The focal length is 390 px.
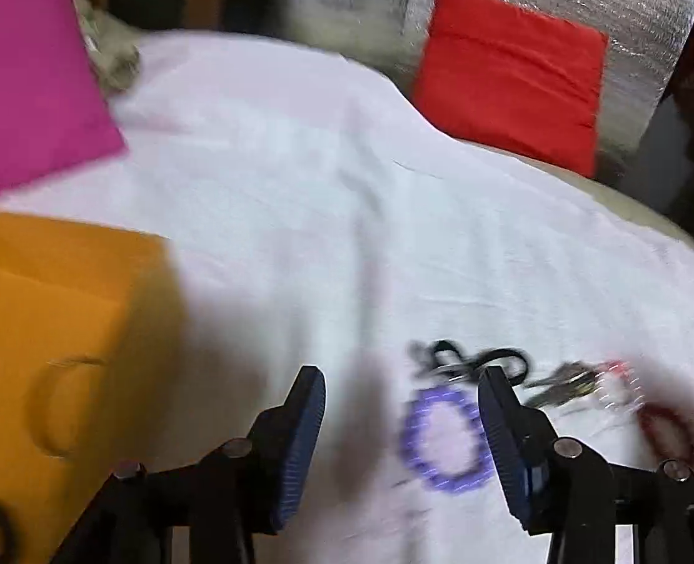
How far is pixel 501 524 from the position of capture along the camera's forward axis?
14.9 centimetres

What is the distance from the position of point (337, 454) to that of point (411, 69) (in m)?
0.90

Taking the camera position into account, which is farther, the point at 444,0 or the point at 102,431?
the point at 444,0

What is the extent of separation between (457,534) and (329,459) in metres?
0.07

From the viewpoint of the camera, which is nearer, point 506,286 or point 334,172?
point 506,286

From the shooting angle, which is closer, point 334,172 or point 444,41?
point 334,172

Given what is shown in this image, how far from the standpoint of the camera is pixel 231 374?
20.1 cm

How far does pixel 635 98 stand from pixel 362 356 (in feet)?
3.14

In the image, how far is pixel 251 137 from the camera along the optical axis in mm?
438

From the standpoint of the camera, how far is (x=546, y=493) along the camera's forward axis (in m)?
0.07

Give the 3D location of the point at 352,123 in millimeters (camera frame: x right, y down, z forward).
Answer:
(3, -191, 438)

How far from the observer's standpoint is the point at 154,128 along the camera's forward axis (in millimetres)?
450

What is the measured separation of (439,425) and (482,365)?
0.05 metres

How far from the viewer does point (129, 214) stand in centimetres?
28.5

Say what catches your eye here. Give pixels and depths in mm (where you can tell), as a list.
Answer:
- pink cloth (336,222): 316 mm
- orange box (11,348)
- thin metal bangle (65,404)
- purple bracelet (446,439)

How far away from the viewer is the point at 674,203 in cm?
81.1

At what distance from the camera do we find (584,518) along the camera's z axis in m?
0.05

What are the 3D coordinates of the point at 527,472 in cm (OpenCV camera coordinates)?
(3.7, 4.1, 6.8)
